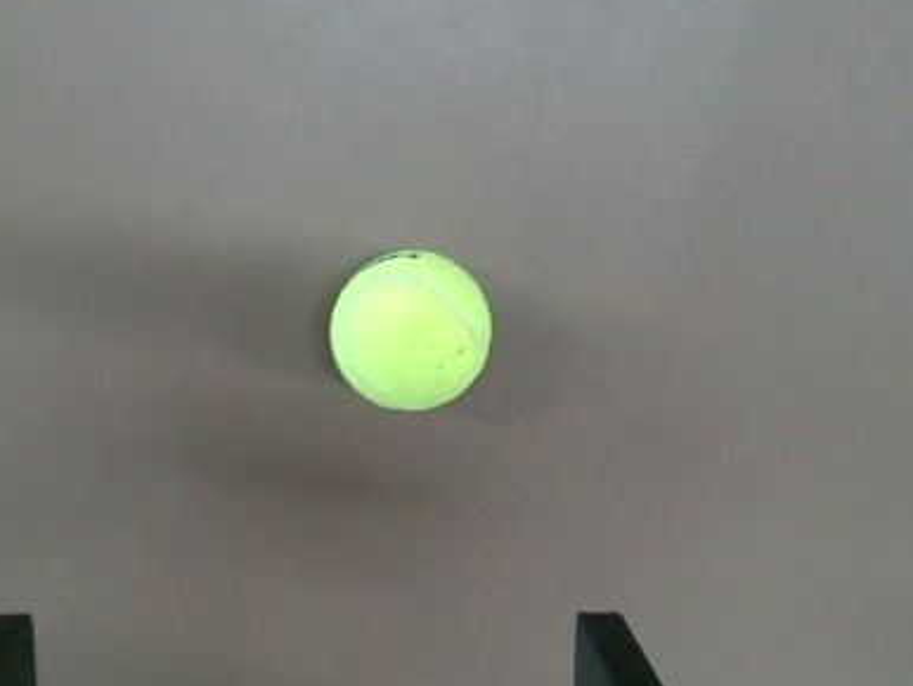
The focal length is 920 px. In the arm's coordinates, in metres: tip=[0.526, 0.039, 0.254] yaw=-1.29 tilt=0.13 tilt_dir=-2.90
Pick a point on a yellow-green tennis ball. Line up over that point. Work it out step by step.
Yellow-green tennis ball: at (410, 332)
Going straight down, the gripper lands at: (343, 327)
Offset right in the picture ≈ 0.027 m
Offset up in the picture ≈ 0.000 m
Picture right, in the arm's axes = (cos(yaw), sin(yaw)) = (cos(-1.29), sin(-1.29)) = (0.277, -0.961)
Picture up, in the arm's axes = (-sin(yaw), cos(yaw)) = (0.961, 0.277)
Move = offset right × picture right + offset up × picture up = 0.027 × (0.277, -0.961) + 0.000 × (0.961, 0.277) = (0.007, -0.026) m
Goal = tip + move = (0.526, 0.039) + (0.007, -0.026) = (0.533, 0.013) m
Distance to move = √(0.007² + (-0.026)²) = 0.027 m
Already lined up (within 0.02 m)? 0.027 ≥ 0.02, so no
